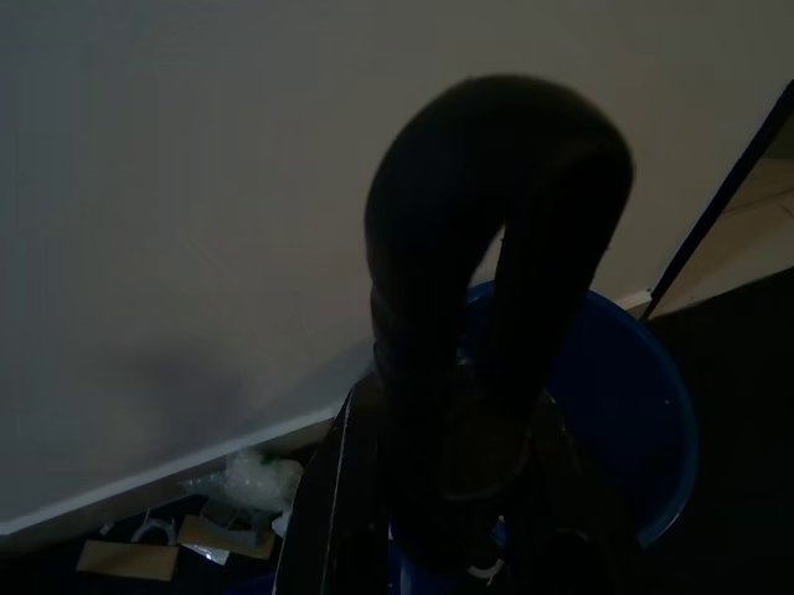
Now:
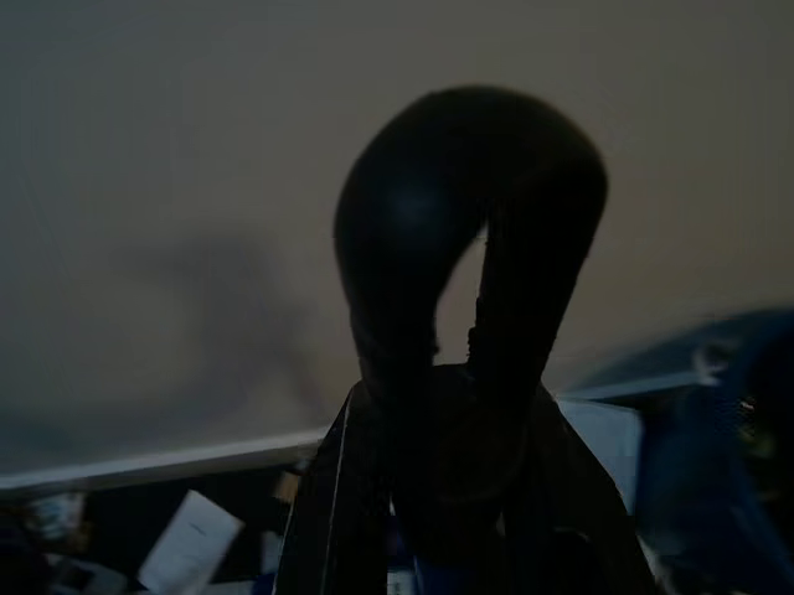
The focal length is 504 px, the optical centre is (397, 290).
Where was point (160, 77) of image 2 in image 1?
out of view
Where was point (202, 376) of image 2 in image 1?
out of view
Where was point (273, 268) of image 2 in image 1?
out of view
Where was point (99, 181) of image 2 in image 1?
out of view
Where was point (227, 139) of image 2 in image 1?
out of view
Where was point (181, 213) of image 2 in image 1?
out of view
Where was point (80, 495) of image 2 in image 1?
out of view
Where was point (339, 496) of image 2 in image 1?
on the gripper
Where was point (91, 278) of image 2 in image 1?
out of view
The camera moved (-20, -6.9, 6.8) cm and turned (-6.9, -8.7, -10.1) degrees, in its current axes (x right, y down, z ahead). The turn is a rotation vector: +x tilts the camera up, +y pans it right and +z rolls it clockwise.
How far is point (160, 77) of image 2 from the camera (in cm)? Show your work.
In image 1: out of view, so can't triangulate
Depth by eye ≈ 22.4 cm
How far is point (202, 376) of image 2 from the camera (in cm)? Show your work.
In image 1: out of view, so can't triangulate
Depth by eye ≈ 47.9 cm
